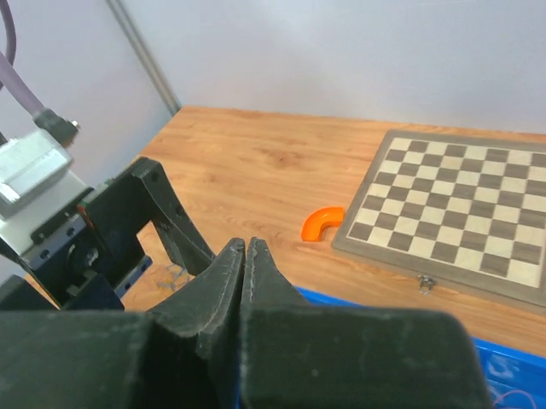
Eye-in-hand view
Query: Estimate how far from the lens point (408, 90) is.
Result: 27.5 inches.
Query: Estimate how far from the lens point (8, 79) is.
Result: 7.7 inches.
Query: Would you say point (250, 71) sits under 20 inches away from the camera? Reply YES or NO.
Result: NO.
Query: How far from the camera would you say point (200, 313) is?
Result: 2.9 inches.
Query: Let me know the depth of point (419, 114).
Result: 28.6 inches.
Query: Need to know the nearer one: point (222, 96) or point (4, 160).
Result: Point (4, 160).
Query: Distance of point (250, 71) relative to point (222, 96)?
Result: 5.8 inches.
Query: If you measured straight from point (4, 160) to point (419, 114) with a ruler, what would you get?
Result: 27.9 inches.
